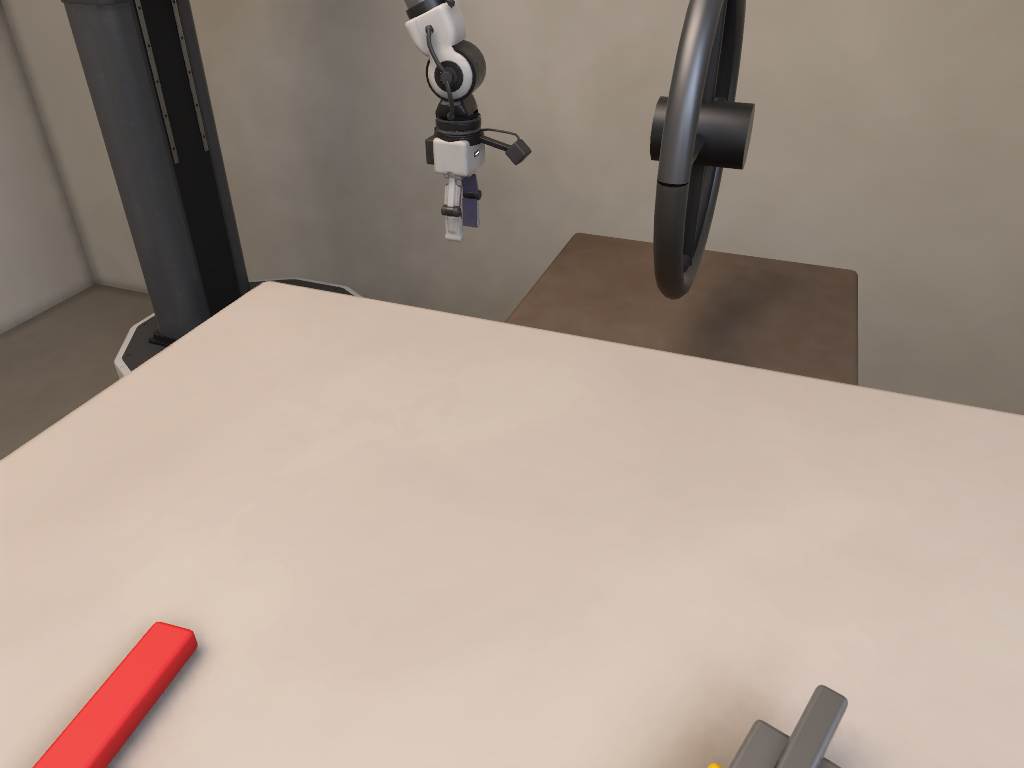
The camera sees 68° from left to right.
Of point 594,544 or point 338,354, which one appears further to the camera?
point 338,354

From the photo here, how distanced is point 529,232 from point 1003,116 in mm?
961

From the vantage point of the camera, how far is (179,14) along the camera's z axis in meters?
1.396

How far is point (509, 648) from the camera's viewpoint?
0.397 metres

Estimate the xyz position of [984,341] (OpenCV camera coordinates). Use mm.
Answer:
(978, -88, 1580)

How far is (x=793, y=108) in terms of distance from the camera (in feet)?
4.854

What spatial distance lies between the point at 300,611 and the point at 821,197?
144.1 centimetres

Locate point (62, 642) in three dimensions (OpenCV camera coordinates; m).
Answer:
(-0.236, 0.136, 0.401)

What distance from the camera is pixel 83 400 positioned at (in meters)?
1.914

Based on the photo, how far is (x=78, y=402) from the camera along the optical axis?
1907 millimetres

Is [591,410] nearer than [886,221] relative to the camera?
Yes

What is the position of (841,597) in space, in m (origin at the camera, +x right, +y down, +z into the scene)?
(0.183, 0.119, 0.424)

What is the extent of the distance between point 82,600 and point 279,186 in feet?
5.747

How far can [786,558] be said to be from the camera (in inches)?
17.65

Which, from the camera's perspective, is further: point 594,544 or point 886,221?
point 886,221

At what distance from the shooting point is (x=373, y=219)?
1960 millimetres

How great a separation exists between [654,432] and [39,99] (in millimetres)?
2304

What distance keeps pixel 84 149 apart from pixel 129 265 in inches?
14.07

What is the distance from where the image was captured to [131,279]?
2403mm

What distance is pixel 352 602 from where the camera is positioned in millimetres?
423

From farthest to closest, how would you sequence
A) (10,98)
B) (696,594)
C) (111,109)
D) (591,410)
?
(10,98) > (111,109) > (591,410) > (696,594)

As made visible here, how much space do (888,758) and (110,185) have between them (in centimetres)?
242.6

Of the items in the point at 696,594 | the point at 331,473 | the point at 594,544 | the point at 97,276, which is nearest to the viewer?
the point at 696,594
